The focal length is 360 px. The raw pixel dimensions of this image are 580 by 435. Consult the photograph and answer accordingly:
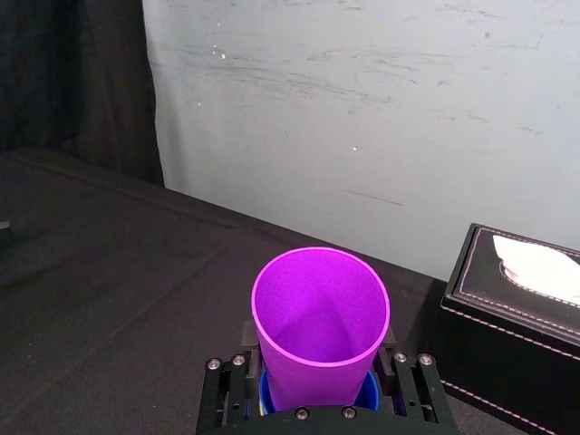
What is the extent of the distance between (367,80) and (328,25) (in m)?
0.114

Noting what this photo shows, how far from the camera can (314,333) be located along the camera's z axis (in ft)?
0.626

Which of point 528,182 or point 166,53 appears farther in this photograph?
point 166,53

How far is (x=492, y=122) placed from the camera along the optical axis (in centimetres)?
54.3

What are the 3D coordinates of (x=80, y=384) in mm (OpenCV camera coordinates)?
(-173, 131, 287)

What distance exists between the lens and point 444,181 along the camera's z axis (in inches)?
24.39

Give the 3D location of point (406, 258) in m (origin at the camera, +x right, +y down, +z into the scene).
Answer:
(0.230, 0.073, 0.728)

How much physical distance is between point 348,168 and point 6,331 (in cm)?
57.3

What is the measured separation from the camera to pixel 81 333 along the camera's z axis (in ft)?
1.089

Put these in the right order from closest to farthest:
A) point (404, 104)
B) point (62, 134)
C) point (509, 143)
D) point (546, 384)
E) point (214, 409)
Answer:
1. point (214, 409)
2. point (546, 384)
3. point (509, 143)
4. point (404, 104)
5. point (62, 134)

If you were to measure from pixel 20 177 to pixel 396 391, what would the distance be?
0.723 m

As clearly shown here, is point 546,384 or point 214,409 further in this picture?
point 546,384

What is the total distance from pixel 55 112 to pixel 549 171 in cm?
93.1

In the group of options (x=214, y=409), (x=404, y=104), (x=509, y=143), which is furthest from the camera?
(x=404, y=104)

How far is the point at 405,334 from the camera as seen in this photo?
0.345 metres

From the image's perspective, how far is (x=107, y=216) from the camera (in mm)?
518

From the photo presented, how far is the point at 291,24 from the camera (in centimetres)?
64.1

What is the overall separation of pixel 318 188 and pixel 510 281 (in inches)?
20.59

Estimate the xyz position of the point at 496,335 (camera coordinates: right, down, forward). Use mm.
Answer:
(140, 78, 244)

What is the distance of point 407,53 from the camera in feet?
1.851

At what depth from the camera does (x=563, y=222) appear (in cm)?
55.0

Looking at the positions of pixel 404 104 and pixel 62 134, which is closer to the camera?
pixel 404 104

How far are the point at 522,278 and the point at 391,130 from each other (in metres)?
0.417
